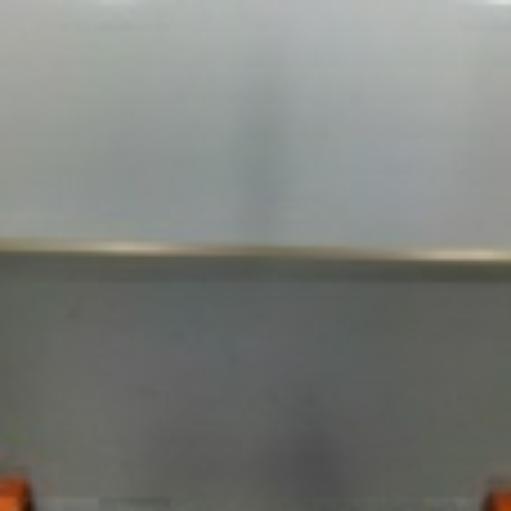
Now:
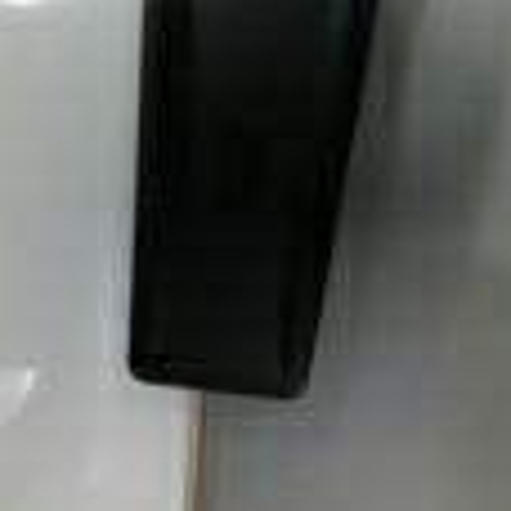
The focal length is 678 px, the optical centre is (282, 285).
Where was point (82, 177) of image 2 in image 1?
out of view
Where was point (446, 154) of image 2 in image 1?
out of view
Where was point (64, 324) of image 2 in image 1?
out of view
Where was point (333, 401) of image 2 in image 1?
out of view
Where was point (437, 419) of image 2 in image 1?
out of view
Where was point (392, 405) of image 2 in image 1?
out of view
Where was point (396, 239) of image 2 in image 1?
out of view
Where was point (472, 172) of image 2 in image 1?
out of view
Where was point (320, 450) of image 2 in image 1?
out of view
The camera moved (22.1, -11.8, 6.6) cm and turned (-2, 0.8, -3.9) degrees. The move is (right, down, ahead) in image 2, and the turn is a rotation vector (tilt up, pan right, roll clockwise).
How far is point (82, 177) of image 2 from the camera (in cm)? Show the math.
Match in image 1: out of view, so can't triangulate
Estimated depth: about 19.9 cm
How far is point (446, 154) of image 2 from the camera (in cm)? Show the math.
Match in image 1: out of view, so can't triangulate
Estimated depth: about 20.9 cm
